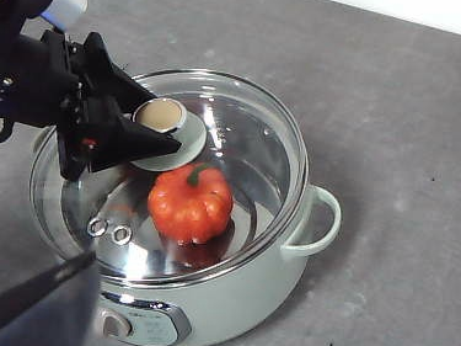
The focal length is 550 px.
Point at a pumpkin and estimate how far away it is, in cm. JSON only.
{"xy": [191, 202], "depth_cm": 51.2}
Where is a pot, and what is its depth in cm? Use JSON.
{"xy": [215, 292], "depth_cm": 44.1}
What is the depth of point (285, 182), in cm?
52.8
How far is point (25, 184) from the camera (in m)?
0.66
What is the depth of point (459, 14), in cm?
82.7
